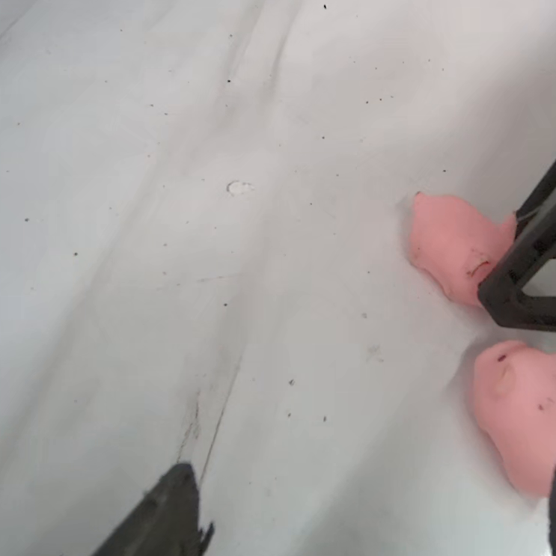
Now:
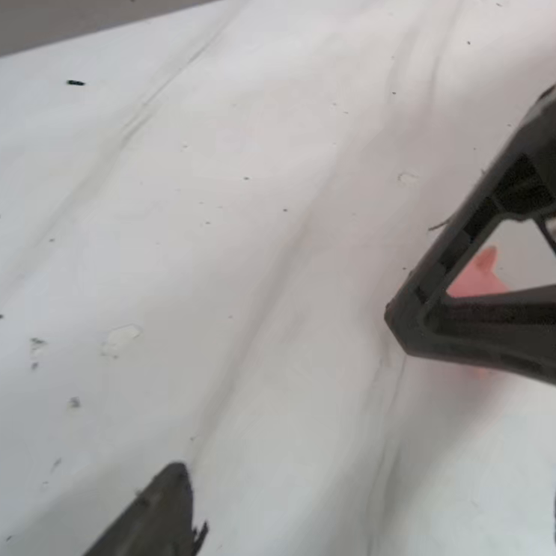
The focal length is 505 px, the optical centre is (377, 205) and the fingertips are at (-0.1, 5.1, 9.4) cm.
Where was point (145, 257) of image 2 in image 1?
out of view
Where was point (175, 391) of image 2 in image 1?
out of view
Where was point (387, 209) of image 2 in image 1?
[209, 231]
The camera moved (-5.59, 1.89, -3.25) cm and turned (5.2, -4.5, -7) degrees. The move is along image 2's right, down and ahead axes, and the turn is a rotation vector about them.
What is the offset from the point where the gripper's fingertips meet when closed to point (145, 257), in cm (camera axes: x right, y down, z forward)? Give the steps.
Match in image 1: out of view, so can't triangulate
Estimated depth ~ 19.4 cm
Right of the camera = (x - centre x) * depth / focal length = (145 - 377) * 19.4 / 505 = -8.9 cm
Down from the camera = (y - centre y) * depth / focal length = (257 - 205) * 19.4 / 505 = 2.0 cm
Offset = (right, down, depth) - fingertips = (-8.9, 2.0, 19.4) - (-0.1, 5.1, 9.4) = (-8.8, -3.1, 10.0) cm
Between the fingers? no
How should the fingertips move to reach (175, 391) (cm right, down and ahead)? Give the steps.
Match in image 1: out of view, so can't triangulate
Estimated depth ~ 16.6 cm
Right of the camera ~ -6.6 cm
Down from the camera ~ 5.7 cm
Offset = (right, down, depth) - fingertips = (-6.6, 5.7, 16.6) - (-0.1, 5.1, 9.4) = (-6.5, 0.6, 7.2) cm
Between the fingers? no
